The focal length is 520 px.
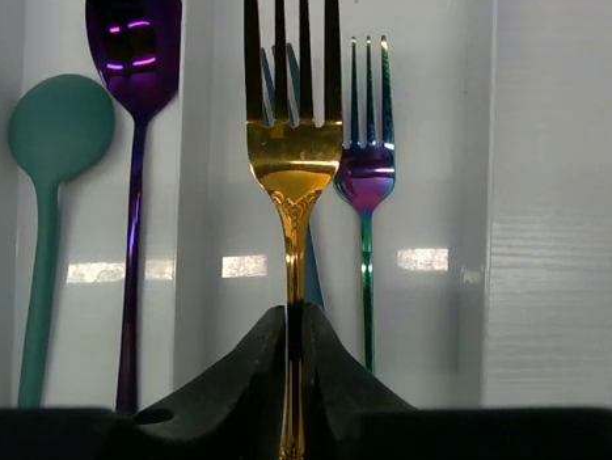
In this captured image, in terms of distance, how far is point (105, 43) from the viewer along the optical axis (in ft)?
0.624

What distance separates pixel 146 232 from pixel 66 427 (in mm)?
179

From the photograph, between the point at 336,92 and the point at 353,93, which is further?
the point at 353,93

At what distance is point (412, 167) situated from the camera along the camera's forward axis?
0.651 ft

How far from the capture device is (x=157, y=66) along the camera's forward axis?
194 mm

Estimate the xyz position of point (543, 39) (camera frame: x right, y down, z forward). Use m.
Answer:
(0.090, -0.072, 0.197)

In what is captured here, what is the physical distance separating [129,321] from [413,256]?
11.3 centimetres

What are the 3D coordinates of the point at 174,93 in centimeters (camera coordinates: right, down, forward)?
(-5.0, -5.2, 20.2)

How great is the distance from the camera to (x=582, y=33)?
0.196 meters

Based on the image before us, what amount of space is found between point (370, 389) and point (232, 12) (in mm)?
167

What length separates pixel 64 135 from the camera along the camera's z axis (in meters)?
0.202

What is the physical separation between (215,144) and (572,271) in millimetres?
144

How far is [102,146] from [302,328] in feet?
0.413

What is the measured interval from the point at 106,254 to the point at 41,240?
2.5 centimetres

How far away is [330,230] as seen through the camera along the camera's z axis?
0.655 feet

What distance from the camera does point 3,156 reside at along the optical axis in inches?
7.98

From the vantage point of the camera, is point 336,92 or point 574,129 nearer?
point 336,92

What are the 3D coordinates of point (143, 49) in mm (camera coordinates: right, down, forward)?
(-59, -66, 191)

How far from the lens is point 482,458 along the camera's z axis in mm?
31

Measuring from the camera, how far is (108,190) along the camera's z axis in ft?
0.685
